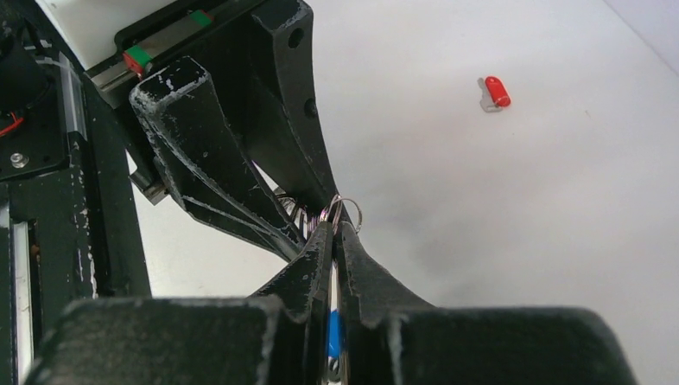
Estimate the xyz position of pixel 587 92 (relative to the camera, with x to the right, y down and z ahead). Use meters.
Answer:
(0.318, -0.128, 0.470)

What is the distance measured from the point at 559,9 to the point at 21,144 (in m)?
0.694

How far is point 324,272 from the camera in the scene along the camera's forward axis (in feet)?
0.317

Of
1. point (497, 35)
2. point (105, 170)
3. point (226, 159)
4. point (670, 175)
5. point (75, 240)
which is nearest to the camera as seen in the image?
point (226, 159)

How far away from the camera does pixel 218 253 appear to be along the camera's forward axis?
13.13 inches

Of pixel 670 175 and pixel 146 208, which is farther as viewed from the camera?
pixel 670 175

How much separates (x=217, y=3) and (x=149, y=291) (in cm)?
27.3

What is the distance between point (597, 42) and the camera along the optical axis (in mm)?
515

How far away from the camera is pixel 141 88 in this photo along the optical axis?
103 mm

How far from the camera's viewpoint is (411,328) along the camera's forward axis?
0.105 ft

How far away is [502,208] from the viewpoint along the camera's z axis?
1.258 ft

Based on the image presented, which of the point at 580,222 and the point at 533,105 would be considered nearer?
the point at 580,222

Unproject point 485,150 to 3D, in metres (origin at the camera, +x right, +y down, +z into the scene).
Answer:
(0.163, -0.047, 0.414)

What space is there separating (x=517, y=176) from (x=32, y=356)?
0.467m

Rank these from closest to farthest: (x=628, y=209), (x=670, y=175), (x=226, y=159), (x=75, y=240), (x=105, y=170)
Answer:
(x=226, y=159)
(x=75, y=240)
(x=105, y=170)
(x=628, y=209)
(x=670, y=175)

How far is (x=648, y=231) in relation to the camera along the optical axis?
389 mm

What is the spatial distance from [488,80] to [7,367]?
1.769ft

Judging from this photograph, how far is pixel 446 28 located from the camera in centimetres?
49.7

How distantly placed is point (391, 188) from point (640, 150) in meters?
0.312

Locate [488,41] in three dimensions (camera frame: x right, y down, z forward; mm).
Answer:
(200, -202, 494)

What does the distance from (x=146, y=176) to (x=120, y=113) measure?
0.186 ft

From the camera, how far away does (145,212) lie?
1.128 feet

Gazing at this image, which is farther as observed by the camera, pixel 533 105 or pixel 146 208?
pixel 533 105
